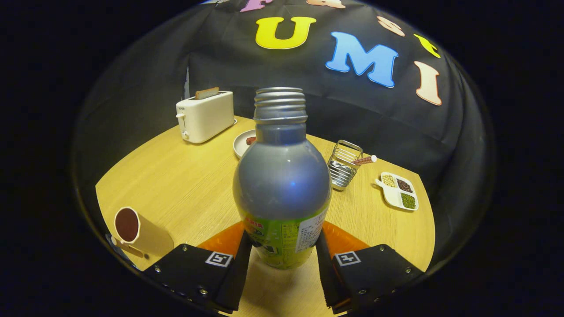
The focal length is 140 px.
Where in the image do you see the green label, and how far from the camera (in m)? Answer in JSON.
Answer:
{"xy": [283, 241], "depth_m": 0.085}

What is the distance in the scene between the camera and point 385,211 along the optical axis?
283 millimetres

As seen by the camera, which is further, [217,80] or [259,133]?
[217,80]

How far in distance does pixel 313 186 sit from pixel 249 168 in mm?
36

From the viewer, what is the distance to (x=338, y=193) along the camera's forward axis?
33.0 cm

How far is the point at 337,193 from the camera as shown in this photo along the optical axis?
1.078 ft

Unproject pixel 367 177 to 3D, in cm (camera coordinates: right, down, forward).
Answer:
(24.5, 4.4, 38.6)

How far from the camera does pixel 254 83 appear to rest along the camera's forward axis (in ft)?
2.08

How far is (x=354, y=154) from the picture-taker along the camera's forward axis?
1.548 ft

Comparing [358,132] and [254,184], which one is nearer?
[254,184]

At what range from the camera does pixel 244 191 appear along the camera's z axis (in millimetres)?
75

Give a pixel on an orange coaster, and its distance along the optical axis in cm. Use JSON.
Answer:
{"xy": [339, 240], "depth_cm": 9.6}

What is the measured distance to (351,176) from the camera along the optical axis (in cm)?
31.6

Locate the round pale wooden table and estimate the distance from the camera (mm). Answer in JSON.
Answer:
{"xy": [185, 185], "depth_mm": 297}

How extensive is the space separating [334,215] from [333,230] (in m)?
0.18

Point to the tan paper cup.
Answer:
[136, 228]

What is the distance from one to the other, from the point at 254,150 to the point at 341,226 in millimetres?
269

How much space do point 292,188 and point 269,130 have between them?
36mm

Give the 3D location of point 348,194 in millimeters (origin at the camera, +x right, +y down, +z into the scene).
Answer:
(156, 85, 328)

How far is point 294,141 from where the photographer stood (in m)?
0.08

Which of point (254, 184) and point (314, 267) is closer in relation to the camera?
point (254, 184)
